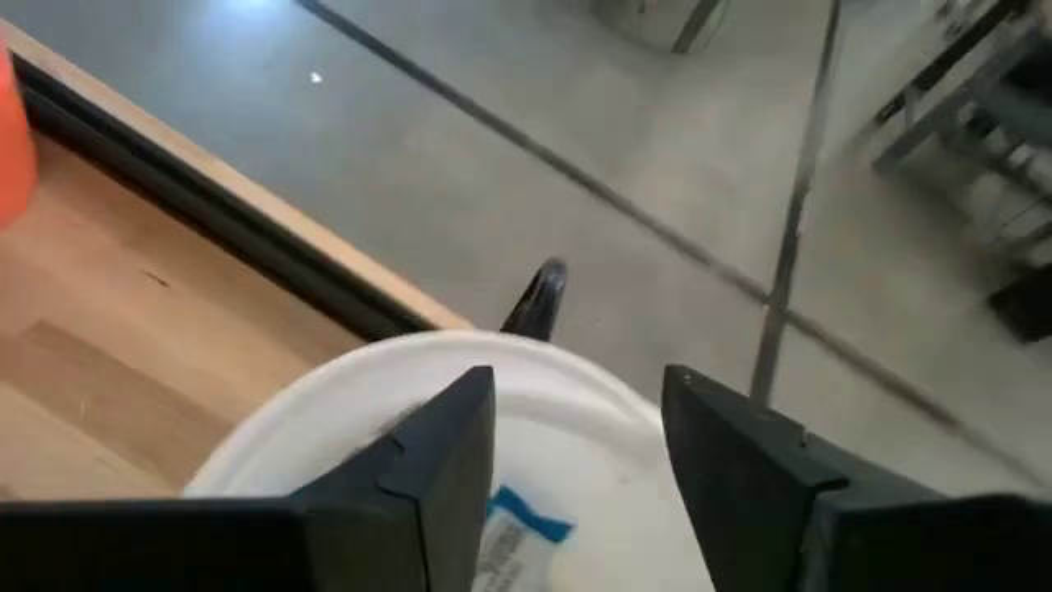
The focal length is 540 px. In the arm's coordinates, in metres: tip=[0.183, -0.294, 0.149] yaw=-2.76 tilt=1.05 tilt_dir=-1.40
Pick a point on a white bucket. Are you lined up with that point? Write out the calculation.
White bucket: at (582, 457)
Going straight down, the gripper lands at: (435, 550)
Offset right in the picture ~ 0.027 m
Offset up in the picture ~ 0.011 m
Picture right, in the arm's axes = (cos(yaw), sin(yaw)) = (cos(-2.76), sin(-2.76)) = (-0.928, -0.372)
Picture up, in the arm's axes = (-sin(yaw), cos(yaw)) = (0.372, -0.928)
Move = offset right * picture right + offset up * picture up = 0.027 * (-0.928, -0.372) + 0.011 * (0.372, -0.928) = (-0.021, -0.020) m
Target = tip + move = (0.183, -0.294) + (-0.021, -0.020) = (0.162, -0.314) m
Distance to move = sqrt((-0.021)**2 + (-0.020)**2) = 0.029 m
Lined up (within 0.02 m)? 0.029 >= 0.02, so no
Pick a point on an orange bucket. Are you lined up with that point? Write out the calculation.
Orange bucket: at (17, 140)
Going straight down, the gripper lands at: (435, 550)
Offset right in the picture ~ -0.204 m
Offset up in the picture ~ 0.136 m
Picture right, in the arm's axes = (cos(yaw), sin(yaw)) = (cos(-2.76), sin(-2.76)) = (-0.928, -0.372)
Picture up, in the arm's axes = (-sin(yaw), cos(yaw)) = (0.372, -0.928)
Move = offset right * picture right + offset up * picture up = -0.204 * (-0.928, -0.372) + 0.136 * (0.372, -0.928) = (0.240, -0.050) m
Target = tip + move = (0.183, -0.294) + (0.240, -0.050) = (0.423, -0.344) m
Distance to move = sqrt(0.240**2 + (-0.050)**2) = 0.245 m
Lined up (within 0.02 m)? 0.245 >= 0.02, so no
